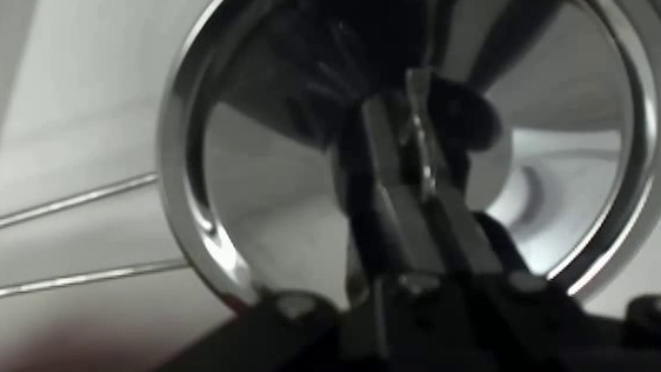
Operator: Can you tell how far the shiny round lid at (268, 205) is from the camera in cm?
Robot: The distance from the camera to the shiny round lid at (268, 205) is 19.2 cm.
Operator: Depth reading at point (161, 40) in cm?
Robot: Looking through the camera, point (161, 40) is about 18.3 cm away.
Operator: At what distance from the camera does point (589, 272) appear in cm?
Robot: The camera depth at point (589, 272) is 19.6 cm.
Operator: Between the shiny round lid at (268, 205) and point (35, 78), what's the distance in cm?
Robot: The real-world distance between the shiny round lid at (268, 205) and point (35, 78) is approximately 5.9 cm.
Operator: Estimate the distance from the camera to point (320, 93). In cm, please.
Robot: Looking through the camera, point (320, 93) is about 18.3 cm away.
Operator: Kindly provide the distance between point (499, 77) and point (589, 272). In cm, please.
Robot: Measured in 3D, the distance from point (499, 77) to point (589, 272) is 5.0 cm.
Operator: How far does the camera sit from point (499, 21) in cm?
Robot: The distance between the camera and point (499, 21) comes out to 17.6 cm.
